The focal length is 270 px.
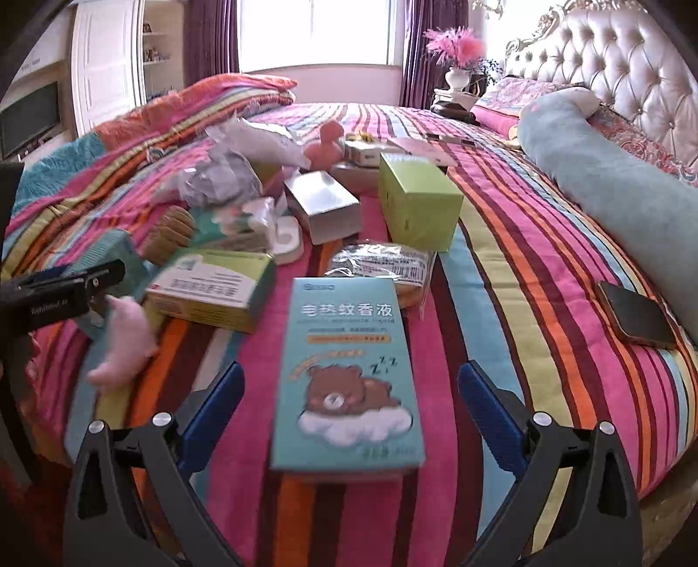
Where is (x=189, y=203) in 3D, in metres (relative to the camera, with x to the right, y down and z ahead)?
(-0.185, -0.095, 0.247)

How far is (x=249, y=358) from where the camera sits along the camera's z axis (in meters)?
0.141

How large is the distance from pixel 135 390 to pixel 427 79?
2748 millimetres

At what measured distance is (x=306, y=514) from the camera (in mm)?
85

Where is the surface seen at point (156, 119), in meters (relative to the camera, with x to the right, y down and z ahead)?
(-0.560, -0.477, 0.482)

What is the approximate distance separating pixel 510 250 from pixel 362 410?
0.222 m

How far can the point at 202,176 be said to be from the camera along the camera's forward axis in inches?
8.23

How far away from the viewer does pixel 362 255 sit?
0.596 feet

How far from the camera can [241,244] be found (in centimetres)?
18.6

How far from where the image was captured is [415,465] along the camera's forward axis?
68 millimetres

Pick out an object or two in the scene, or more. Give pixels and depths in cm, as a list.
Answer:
- bed (502,271): 20.3 cm

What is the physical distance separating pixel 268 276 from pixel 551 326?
0.211 m

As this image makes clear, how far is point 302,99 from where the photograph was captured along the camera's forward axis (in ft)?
7.118

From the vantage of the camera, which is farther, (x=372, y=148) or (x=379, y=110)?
(x=379, y=110)

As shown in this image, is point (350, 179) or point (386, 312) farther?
point (350, 179)

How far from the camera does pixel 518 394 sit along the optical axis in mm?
125

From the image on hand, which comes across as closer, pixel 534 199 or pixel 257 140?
pixel 257 140

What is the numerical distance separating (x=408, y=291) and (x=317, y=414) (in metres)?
0.101
